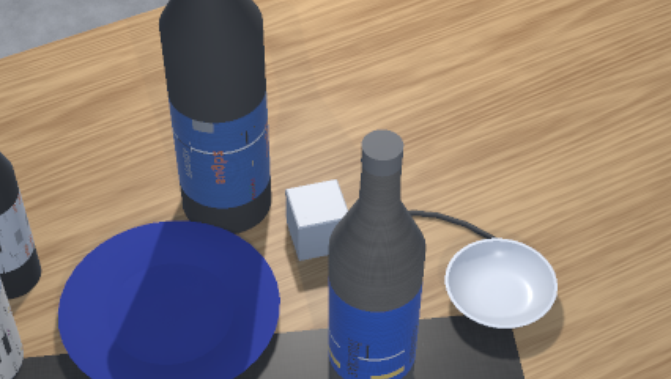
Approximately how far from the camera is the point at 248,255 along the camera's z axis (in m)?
1.216

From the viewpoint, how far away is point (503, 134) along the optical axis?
4.401 feet

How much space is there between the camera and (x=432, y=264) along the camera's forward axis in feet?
4.028

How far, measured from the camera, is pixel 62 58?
141.0 cm

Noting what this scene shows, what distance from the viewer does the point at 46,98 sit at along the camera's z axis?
4.496 ft

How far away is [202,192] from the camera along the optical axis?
1.209 meters

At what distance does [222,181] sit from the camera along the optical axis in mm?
1191

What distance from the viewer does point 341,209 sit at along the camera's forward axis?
1.206 m
